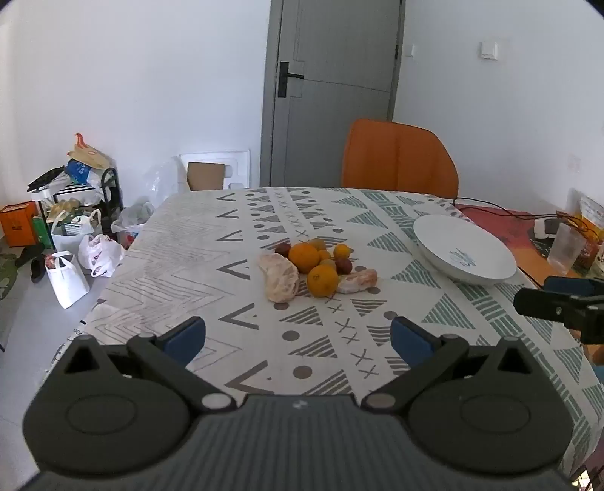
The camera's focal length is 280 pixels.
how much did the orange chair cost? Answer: can't tell from the photo
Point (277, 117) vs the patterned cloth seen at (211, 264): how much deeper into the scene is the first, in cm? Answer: 124.3 centimeters
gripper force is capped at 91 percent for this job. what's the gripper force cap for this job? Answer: 91 percent
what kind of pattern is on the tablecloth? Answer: it has geometric shapes like striped triangles, zigzags, dots and little crosses.
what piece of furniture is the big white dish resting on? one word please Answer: table
